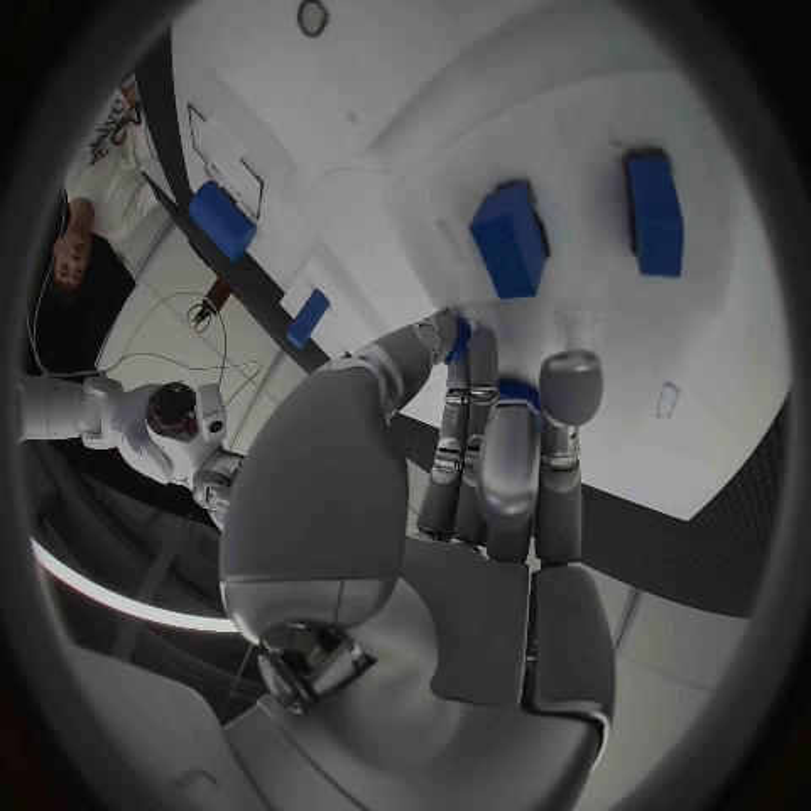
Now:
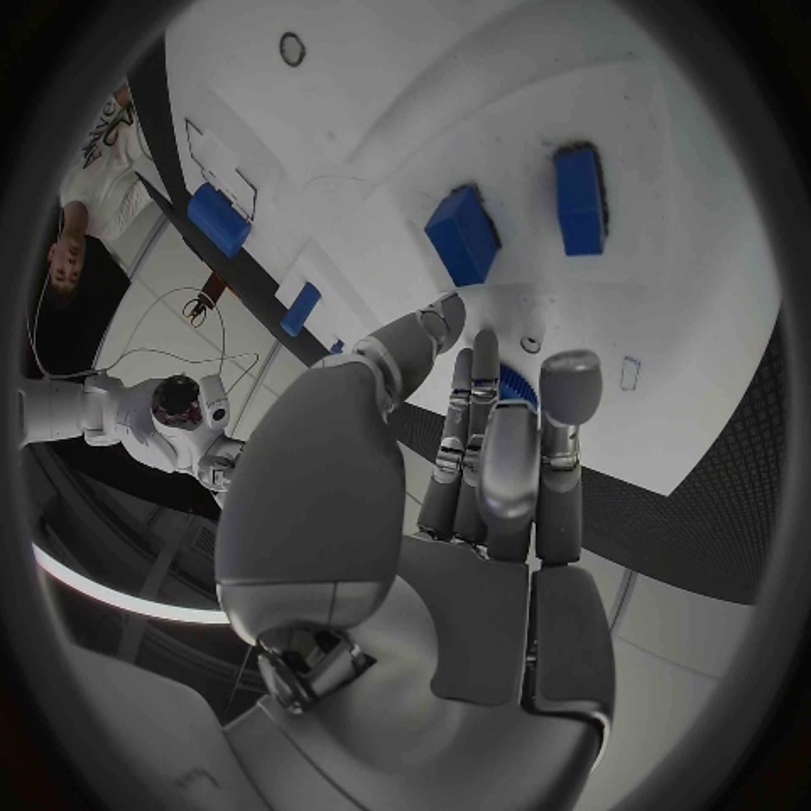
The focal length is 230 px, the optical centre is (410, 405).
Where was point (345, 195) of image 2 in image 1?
[363, 190]
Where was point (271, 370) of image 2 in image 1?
[274, 379]
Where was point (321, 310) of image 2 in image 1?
[330, 320]
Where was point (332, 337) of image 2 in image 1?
[339, 348]
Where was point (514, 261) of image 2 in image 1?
[562, 273]
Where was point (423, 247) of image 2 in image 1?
[455, 251]
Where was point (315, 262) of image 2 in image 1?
[324, 268]
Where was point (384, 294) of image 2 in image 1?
[400, 305]
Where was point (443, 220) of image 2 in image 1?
[491, 219]
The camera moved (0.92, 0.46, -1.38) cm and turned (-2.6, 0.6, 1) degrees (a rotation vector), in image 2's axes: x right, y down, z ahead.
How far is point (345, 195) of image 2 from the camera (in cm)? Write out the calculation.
Match in image 1: (363, 190)
Lens distortion: too large to triangulate
Depth by eye ~ 9.3 cm
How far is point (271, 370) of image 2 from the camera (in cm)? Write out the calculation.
Match in image 1: (274, 379)
Lens distortion: too large to triangulate
Depth by eye ~ 155.7 cm
